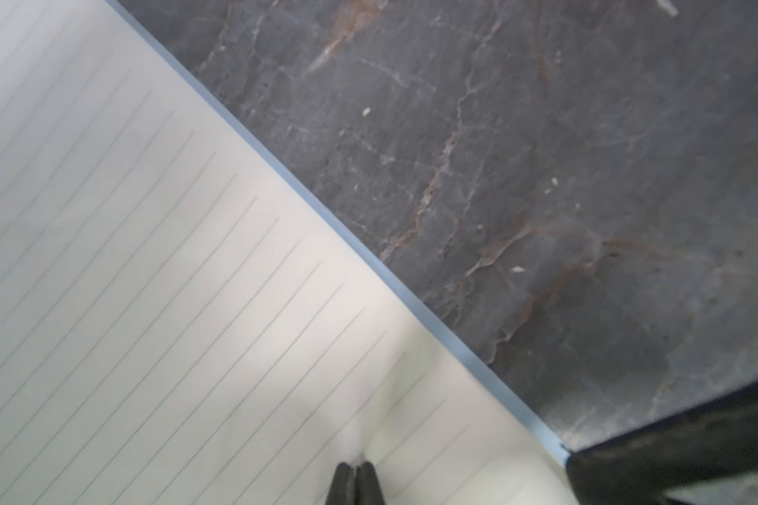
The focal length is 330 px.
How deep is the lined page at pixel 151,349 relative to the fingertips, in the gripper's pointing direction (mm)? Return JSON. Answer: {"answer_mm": 21}
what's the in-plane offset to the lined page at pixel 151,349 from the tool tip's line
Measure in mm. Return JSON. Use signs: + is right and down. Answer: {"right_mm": -64, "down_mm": -26}
